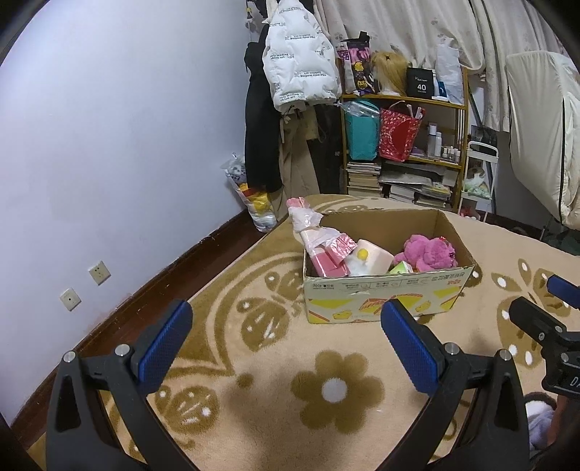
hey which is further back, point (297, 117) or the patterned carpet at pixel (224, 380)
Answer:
Point (297, 117)
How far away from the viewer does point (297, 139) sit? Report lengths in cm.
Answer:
111.8 centimetres
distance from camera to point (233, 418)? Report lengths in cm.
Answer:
20.3 centimetres
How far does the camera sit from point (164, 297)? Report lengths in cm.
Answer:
101.3 centimetres
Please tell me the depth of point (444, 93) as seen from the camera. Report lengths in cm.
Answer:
73.8 centimetres
